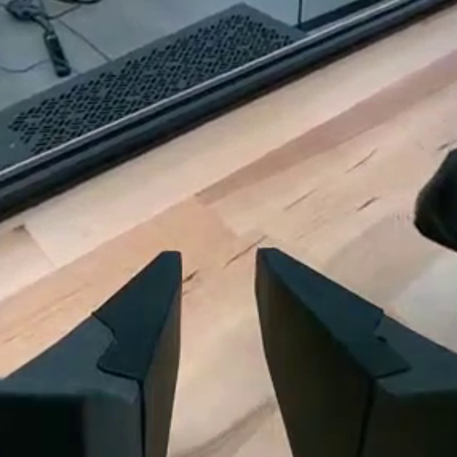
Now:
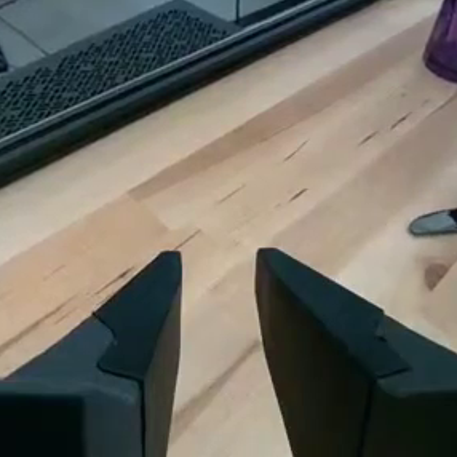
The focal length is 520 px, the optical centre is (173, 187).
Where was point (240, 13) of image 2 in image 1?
[302, 18]
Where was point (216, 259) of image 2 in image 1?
hidden
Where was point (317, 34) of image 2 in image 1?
[388, 39]
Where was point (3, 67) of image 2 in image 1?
[66, 72]
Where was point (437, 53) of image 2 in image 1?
out of view
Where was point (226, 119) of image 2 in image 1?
[293, 124]
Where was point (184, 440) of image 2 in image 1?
[249, 446]
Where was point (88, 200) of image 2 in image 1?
[155, 202]
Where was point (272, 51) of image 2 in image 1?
[341, 57]
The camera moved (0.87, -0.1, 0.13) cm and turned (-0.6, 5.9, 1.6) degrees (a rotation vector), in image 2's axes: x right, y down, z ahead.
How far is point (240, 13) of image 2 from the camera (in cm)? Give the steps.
In image 1: (302, 18)
Lens distortion: small
With the camera's turn undone = (302, 18) rotated by (0.6, -5.9, -1.6) degrees = (242, 13)
Disparity in x = 242 - 240 = 2 px, too small to triangulate
Depth: about 217.5 cm
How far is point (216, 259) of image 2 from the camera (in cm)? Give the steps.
In image 1: hidden, so can't triangulate
Depth: about 31.3 cm
